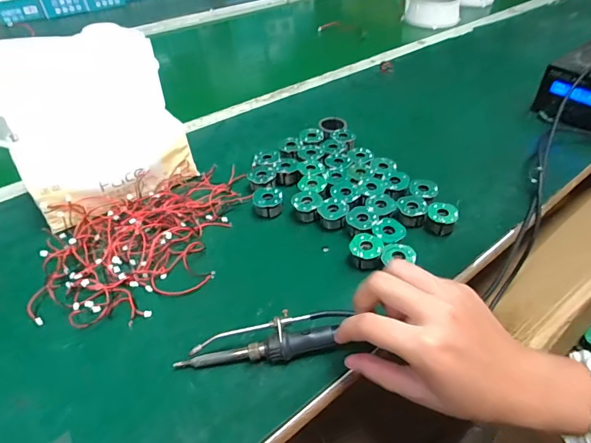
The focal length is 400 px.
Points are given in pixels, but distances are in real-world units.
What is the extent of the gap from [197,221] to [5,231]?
0.643 ft

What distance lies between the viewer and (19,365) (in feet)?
1.106

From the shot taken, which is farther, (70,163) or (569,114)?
(569,114)

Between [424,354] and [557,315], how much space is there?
244 millimetres

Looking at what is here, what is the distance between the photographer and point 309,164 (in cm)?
47.7

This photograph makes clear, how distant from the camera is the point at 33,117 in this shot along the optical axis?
0.407m

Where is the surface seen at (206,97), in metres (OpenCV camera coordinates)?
(-0.295, -0.415, 1.380)

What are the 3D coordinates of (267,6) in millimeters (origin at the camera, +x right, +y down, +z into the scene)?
(-71, -566, 1066)

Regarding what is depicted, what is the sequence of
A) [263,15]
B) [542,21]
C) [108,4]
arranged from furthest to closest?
[263,15], [108,4], [542,21]

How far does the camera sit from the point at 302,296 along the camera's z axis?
1.188 ft

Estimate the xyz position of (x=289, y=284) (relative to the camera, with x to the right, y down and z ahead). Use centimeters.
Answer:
(-0.4, 5.9, 37.7)

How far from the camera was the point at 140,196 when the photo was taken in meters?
0.447

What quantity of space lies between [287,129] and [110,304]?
0.324 metres

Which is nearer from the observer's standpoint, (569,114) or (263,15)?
(569,114)

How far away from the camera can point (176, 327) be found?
34.8 centimetres

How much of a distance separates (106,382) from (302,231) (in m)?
0.217

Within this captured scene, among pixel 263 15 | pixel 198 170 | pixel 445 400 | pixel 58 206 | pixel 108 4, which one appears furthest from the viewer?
pixel 263 15

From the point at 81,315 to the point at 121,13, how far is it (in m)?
0.971

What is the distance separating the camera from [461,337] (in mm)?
230

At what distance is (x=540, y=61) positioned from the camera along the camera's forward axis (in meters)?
0.699

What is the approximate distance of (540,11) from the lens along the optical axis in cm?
98.0

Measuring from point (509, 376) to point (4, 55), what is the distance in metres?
0.489

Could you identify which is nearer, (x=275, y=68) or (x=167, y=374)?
(x=167, y=374)
